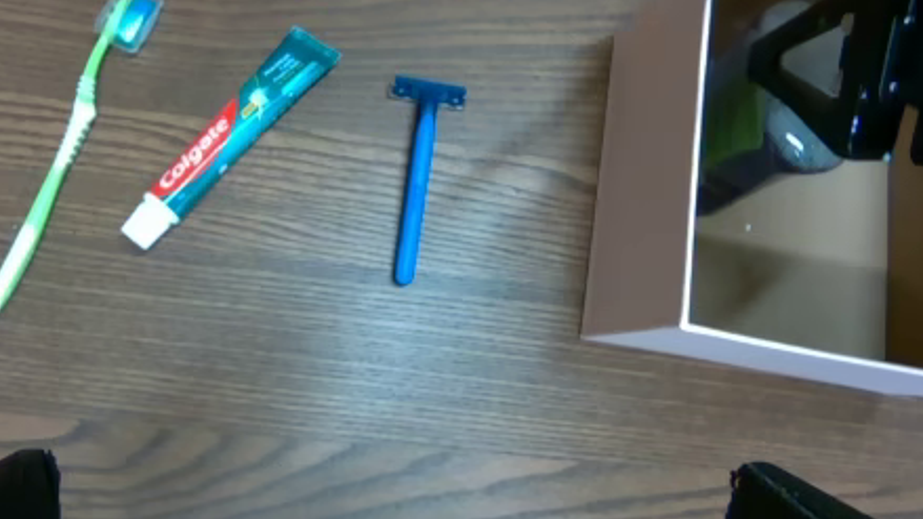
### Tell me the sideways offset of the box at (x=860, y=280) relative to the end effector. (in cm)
27.2 centimeters to the right to line up with the box at (x=860, y=280).

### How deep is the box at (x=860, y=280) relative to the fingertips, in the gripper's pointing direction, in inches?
The box at (x=860, y=280): 10.9 inches.

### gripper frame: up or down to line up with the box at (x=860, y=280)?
For pointing at the box at (x=860, y=280), the required vertical shift in the gripper's own frame is down.

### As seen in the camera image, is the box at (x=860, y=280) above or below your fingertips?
The box at (x=860, y=280) appears above the fingertips in the camera image.

